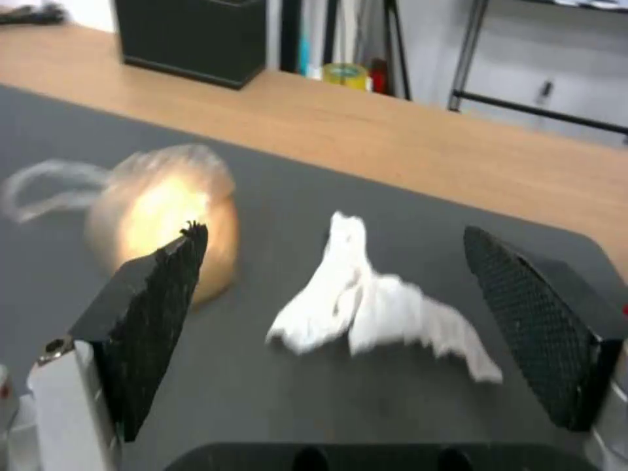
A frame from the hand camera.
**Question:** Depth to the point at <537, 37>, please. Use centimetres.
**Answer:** About 222.4 centimetres from the camera.

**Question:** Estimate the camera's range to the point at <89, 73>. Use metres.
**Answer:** About 0.469 metres from the camera.

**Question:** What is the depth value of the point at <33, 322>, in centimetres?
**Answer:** I'd estimate 18.0 centimetres.

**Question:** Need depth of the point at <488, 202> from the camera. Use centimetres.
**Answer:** Estimated at 33.9 centimetres.

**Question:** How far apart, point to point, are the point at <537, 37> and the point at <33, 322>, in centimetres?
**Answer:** Estimated: 288.2 centimetres.

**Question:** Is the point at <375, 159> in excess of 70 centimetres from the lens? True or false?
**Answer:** false

